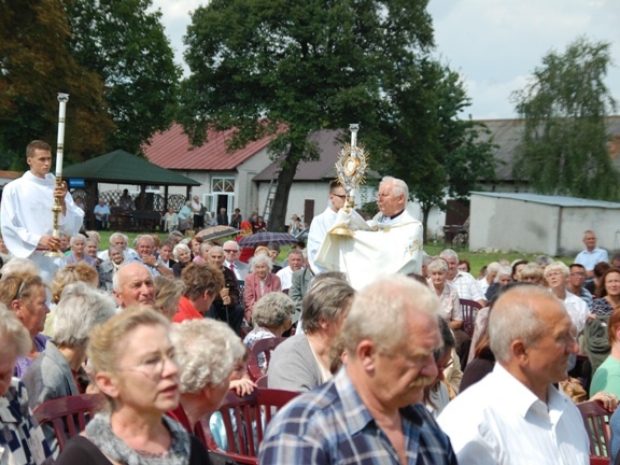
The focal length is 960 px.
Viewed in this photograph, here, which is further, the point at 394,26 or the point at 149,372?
the point at 394,26

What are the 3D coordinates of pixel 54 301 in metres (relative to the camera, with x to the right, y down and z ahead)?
(-1.77, 0.48, 6.68)

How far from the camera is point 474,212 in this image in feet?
132

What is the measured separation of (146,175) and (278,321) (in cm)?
3181

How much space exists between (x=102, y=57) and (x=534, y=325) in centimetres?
4468

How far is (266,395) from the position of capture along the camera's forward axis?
462 cm

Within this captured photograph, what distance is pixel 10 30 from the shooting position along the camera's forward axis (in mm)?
31299

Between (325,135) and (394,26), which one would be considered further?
(325,135)

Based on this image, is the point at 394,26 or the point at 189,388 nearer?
the point at 189,388

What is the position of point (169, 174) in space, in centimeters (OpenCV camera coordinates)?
(-585, -240, 4008)

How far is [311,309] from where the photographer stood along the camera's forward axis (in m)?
5.15

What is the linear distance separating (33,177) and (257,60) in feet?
105

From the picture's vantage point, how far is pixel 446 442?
3.02 metres

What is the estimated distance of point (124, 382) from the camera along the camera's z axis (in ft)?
10.3

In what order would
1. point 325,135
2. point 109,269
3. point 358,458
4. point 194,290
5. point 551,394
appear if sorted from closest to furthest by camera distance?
1. point 358,458
2. point 551,394
3. point 194,290
4. point 109,269
5. point 325,135

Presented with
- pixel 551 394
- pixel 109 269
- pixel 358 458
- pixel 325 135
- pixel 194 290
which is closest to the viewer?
pixel 358 458

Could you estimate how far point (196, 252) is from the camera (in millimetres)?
14342

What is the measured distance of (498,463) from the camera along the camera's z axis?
10.7ft

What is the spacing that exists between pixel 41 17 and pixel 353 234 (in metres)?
25.1

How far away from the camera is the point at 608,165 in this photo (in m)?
42.7

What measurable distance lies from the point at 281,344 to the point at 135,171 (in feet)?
110

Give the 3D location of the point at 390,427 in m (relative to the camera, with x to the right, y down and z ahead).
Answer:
(0.24, 0.58, 2.88)

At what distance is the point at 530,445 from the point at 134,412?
1.37 m
